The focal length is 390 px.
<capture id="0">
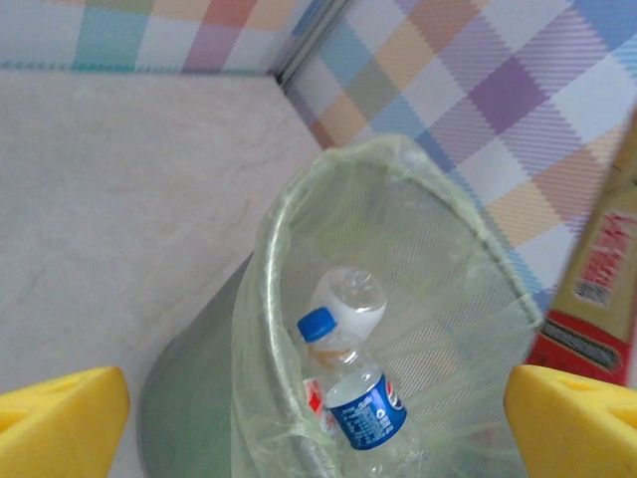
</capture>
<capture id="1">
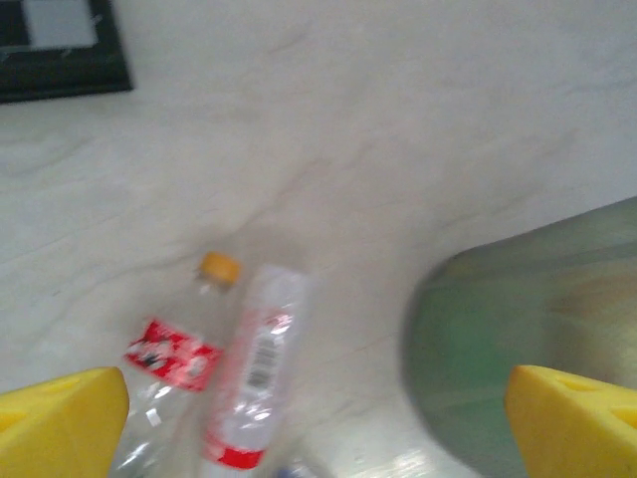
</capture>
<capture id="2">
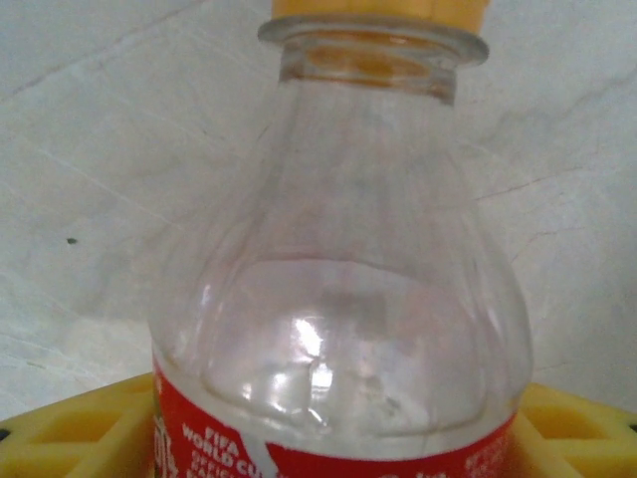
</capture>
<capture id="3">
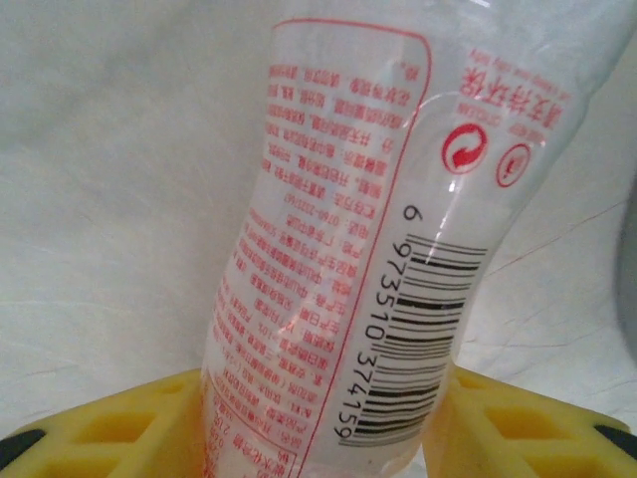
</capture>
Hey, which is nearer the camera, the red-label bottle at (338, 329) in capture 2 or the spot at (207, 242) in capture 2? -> the red-label bottle at (338, 329) in capture 2
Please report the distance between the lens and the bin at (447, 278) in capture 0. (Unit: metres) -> roughly 0.348 m
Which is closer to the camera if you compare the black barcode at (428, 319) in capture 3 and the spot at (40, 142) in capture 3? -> the black barcode at (428, 319) in capture 3
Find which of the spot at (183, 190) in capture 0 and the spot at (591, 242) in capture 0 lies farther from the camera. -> the spot at (183, 190) in capture 0
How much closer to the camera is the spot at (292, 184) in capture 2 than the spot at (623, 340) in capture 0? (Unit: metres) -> 0.028 m
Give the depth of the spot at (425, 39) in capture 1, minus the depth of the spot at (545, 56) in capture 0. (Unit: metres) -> -0.140 m
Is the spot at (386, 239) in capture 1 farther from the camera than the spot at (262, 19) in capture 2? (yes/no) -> yes
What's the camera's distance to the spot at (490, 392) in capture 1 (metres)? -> roughly 0.268 m
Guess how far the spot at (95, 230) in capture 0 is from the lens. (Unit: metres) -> roughly 0.426 m
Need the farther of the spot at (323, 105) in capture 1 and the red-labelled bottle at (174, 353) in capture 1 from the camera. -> the spot at (323, 105) in capture 1
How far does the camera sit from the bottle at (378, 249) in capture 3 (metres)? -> roughly 0.063 m
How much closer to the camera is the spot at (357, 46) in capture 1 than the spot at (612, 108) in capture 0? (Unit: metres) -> 0.138 m
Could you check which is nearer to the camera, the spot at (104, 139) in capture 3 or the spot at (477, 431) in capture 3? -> the spot at (477, 431) in capture 3
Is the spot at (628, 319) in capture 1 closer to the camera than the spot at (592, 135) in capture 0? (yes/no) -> yes
